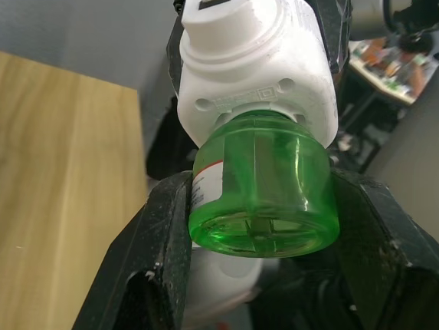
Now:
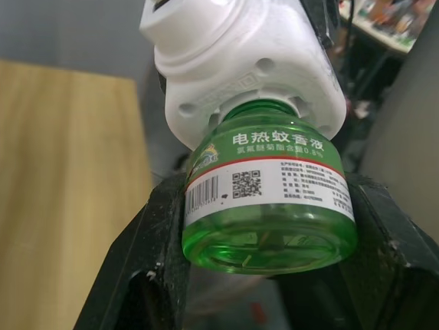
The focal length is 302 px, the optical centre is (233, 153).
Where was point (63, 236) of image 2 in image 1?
[57, 241]
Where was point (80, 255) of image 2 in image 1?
[73, 262]
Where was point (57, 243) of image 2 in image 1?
[50, 248]
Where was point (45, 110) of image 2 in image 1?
[49, 109]
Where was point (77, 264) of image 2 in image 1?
[69, 271]
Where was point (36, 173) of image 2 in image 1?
[35, 173]
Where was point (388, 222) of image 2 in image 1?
on the gripper
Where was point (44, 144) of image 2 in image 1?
[45, 144]
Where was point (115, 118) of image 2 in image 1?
[117, 125]
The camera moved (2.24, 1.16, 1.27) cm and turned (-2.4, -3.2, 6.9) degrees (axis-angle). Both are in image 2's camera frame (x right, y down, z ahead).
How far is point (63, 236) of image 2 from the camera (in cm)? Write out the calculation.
Same point in image 1: (57, 241)
Lens distortion: small
Without the rotation = (57, 241) rotated by (2.4, 3.2, -6.9) degrees = (91, 244)
Shift in x = 91 - 63 = 28 px
Pixels from centre = 91 - 233 = -142 px
Depth = (focal length * move right - pixels from centre * move ahead) / shift = (302 * 2.24 - (-142) * 1.27) / 28 = (676.48 - (-180.34)) / 28 = 856.82 / 28 = 30.6 cm
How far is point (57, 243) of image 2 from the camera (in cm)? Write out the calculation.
Same point in image 1: (50, 248)
Lens distortion: small
Without the rotation = (50, 248) rotated by (2.4, 3.2, -6.9) degrees = (86, 251)
Shift in x = 86 - 57 = 29 px
Pixels from centre = 86 - 233 = -147 px
Depth = (focal length * move right - pixels from centre * move ahead) / shift = (302 * 2.24 - (-147) * 1.27) / 29 = (676.48 - (-186.69)) / 29 = 863.17 / 29 = 29.8 cm
